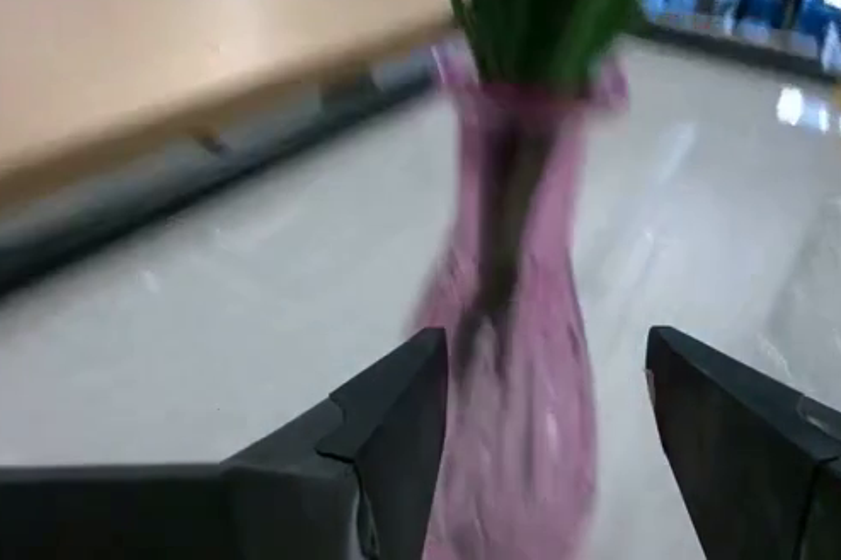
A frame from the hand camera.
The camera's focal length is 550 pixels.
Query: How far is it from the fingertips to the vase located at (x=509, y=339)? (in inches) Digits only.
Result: 0.8
